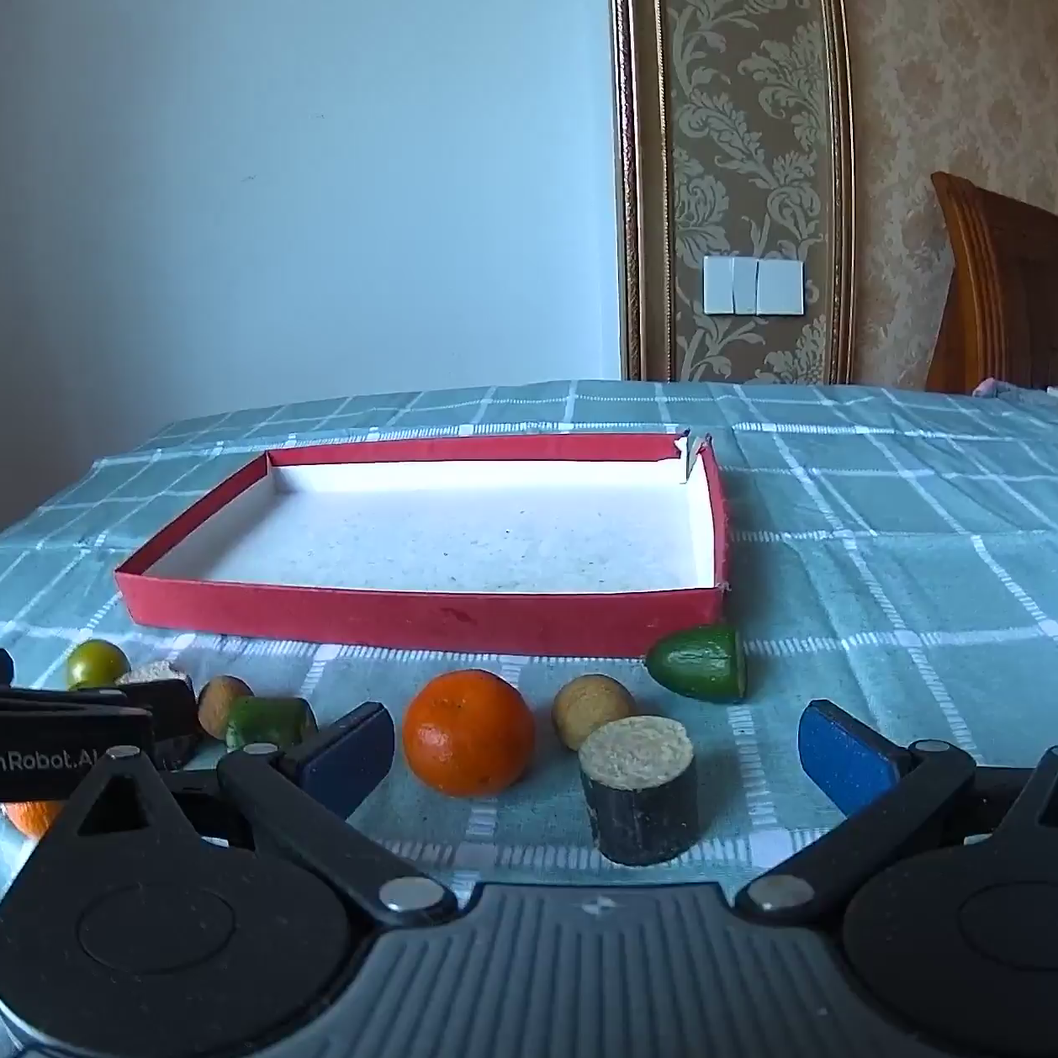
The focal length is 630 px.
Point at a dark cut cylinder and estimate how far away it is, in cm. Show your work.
Position in the image: (638, 769)
Edge pixels: (584, 798), (696, 784)
Apparent size = sqrt((696 - 584)^2 + (798 - 784)^2) = 113 px
True size: about 3.2 cm
Distance = focal length * true size / apparent size = 630 * 3.2 / 113 = 17.8 cm
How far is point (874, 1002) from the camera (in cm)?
3.9
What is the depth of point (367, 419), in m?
0.62
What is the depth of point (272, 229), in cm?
75.1
